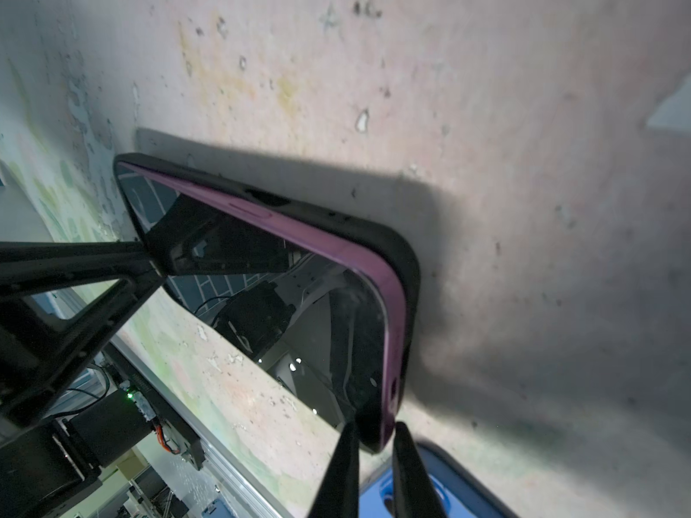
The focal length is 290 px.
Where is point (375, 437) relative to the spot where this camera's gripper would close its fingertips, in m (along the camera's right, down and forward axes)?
(0.002, -0.003, -0.005)

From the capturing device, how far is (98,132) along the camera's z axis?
16.9cm

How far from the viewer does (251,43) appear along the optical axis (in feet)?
0.281

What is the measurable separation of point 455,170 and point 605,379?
5.5cm

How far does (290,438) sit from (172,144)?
0.159 metres

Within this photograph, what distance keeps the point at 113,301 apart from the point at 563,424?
0.180 metres

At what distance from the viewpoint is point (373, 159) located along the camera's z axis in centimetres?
7.5

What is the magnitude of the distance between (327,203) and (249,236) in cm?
2.5

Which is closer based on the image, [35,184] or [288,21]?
[288,21]

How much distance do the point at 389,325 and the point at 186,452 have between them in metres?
0.364

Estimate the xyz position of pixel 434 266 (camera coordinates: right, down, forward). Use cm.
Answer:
(2.4, 0.2, 7.5)

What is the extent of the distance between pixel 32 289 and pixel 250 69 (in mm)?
113

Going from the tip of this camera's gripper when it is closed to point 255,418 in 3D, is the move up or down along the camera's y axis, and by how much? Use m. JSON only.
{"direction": "down", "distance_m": 0.047}

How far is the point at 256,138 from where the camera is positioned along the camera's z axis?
9.8 cm

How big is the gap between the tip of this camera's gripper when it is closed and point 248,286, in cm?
6.1

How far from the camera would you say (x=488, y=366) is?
0.250 feet

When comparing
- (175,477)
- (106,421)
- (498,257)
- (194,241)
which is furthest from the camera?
(175,477)

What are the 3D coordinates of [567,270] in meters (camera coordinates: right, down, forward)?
(0.046, 0.002, 0.057)

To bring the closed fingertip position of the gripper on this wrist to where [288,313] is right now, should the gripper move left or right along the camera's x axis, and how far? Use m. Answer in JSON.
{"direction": "left", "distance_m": 0.025}

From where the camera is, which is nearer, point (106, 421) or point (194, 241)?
point (194, 241)

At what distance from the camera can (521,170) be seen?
56 millimetres

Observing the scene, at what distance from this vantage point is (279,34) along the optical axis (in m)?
0.079

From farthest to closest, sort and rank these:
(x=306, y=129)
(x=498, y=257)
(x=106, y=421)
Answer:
(x=106, y=421)
(x=306, y=129)
(x=498, y=257)

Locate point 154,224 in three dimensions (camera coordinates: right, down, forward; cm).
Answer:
(-7.7, -1.3, 12.8)

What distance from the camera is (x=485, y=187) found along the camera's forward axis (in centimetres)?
6.1

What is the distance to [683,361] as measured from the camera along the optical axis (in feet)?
0.163
